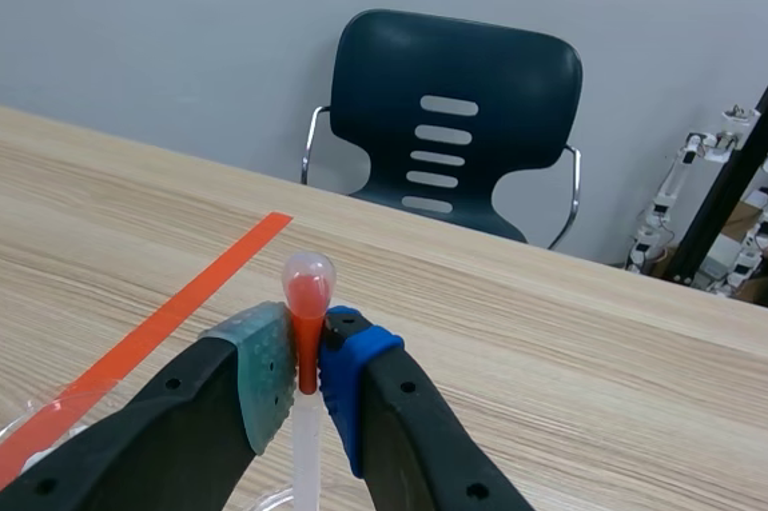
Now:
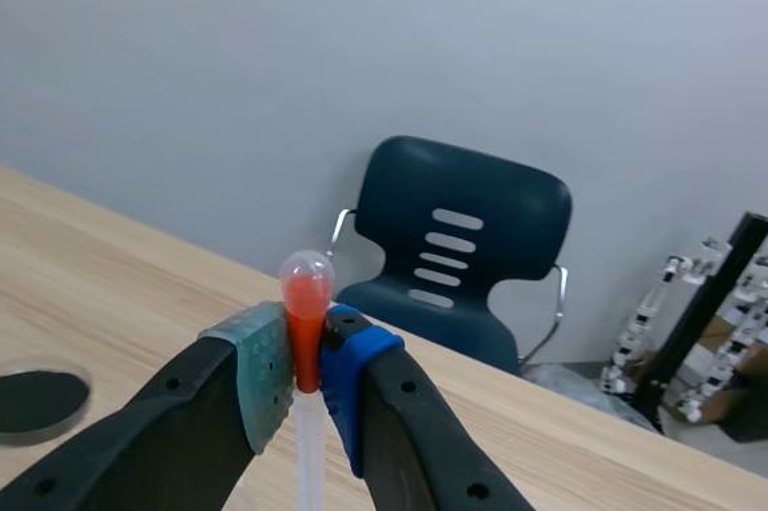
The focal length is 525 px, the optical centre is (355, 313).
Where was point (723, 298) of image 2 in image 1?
[752, 174]
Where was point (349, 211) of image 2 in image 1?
[322, 109]
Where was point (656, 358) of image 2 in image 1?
[677, 252]
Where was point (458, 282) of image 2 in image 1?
[456, 182]
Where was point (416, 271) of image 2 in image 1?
[407, 175]
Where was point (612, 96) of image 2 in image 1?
out of view
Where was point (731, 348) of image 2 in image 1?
[759, 231]
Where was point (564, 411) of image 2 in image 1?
[614, 284]
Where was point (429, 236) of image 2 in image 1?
[418, 130]
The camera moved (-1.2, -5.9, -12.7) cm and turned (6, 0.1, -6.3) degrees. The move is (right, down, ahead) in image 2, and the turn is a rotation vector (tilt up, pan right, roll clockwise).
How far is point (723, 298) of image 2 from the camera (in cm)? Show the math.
In image 1: (752, 174)
Lens distortion: too large to triangulate
Estimated depth ≈ 149.6 cm
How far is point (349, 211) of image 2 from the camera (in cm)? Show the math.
In image 1: (322, 109)
Lens distortion: small
With the camera's turn undone = (322, 109) rotated by (-6, -0.1, 6.3) degrees = (341, 168)
Shift in y = 168 - 211 = -43 px
Pixels from centre = 168 - 313 = -145 px
Depth = (focal length · move down - pixels from centre · move ahead) / shift = (525 · (-5.9) - (-145) · (-12.7)) / (-43) = (-3097.5 - 1841.5) / (-43) = -4939 / (-43) = 114.9 cm
